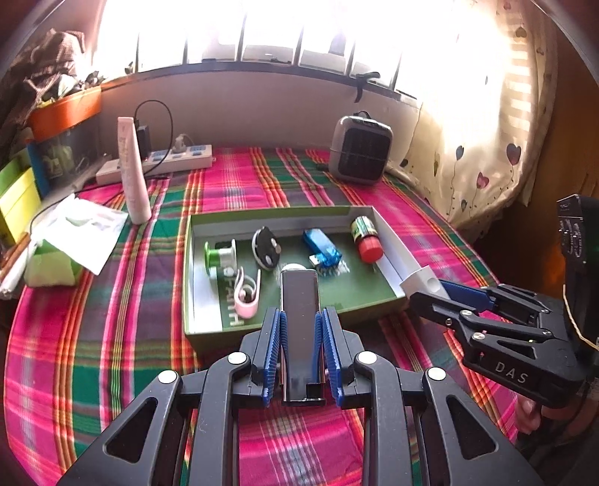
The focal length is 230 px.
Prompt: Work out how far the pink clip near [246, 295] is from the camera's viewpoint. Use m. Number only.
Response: 0.201

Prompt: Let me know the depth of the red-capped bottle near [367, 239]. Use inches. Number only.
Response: 10.4

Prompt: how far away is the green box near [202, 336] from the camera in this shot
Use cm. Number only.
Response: 14.7

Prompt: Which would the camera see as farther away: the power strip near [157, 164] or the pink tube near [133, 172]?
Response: power strip

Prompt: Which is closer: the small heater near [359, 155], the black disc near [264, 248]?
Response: black disc

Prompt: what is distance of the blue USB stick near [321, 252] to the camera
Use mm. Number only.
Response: 256

